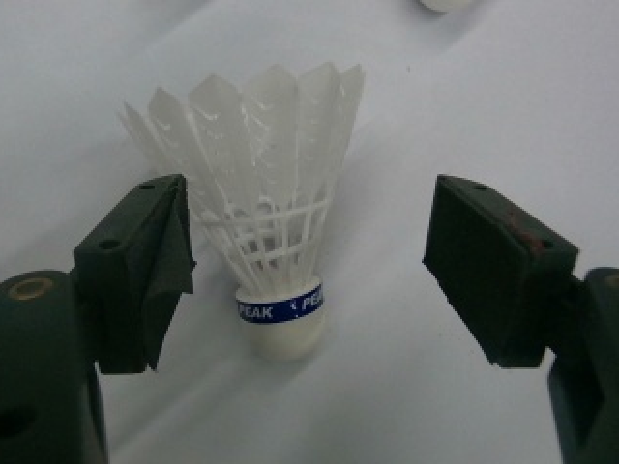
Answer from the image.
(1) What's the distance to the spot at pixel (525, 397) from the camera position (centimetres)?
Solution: 15.2 centimetres.
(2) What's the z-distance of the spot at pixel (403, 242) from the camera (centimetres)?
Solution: Roughly 14.8 centimetres from the viewpoint.
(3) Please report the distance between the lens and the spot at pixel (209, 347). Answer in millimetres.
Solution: The camera is 133 millimetres from the spot at pixel (209, 347).
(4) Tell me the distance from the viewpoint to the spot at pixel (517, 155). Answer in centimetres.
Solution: The spot at pixel (517, 155) sits about 15.9 centimetres away.
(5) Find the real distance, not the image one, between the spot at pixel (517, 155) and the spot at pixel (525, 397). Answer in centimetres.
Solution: Looks like 8.8 centimetres.
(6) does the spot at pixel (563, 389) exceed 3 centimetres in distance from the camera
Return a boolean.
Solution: true
